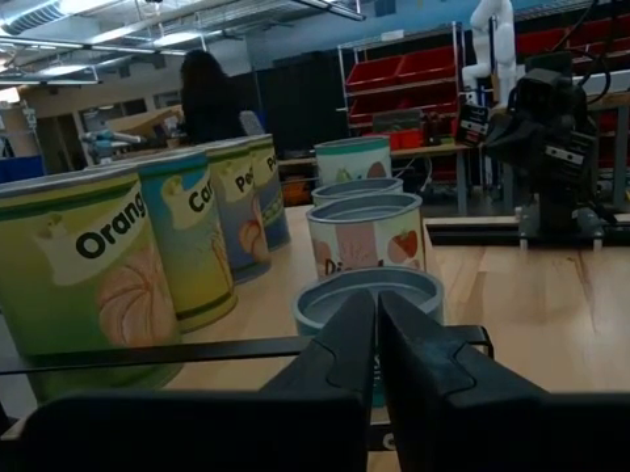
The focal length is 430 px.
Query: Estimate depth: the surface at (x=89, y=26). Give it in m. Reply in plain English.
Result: 4.86 m.
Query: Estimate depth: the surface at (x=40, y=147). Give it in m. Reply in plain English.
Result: 4.64 m.
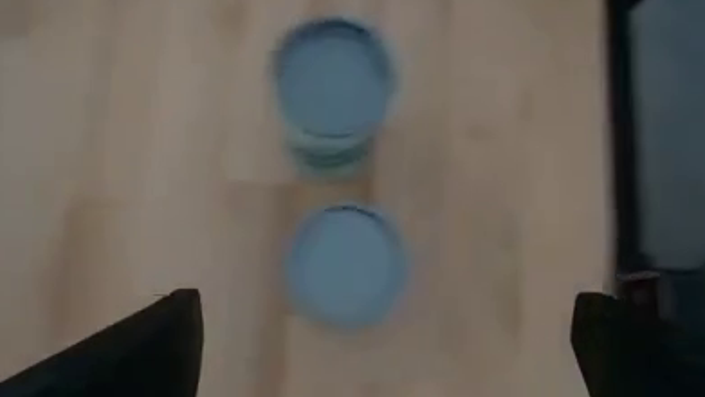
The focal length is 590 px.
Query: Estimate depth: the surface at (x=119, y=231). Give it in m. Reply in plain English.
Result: 0.35 m.
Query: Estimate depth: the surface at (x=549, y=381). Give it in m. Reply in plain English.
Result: 0.34 m.
